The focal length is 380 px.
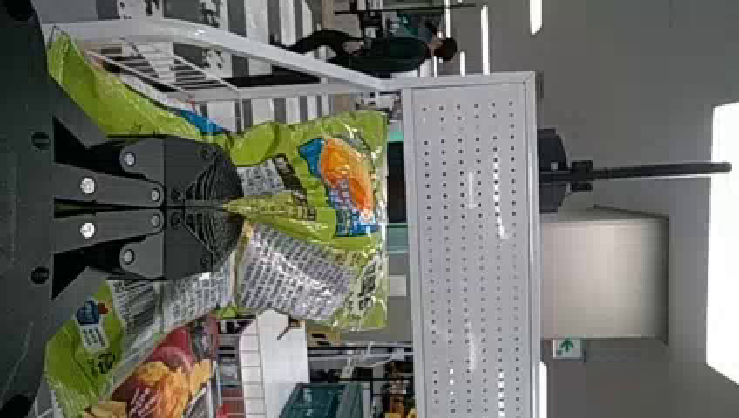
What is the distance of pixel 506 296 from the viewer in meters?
0.566

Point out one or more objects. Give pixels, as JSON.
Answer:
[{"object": "green bag", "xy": [300, 269]}]
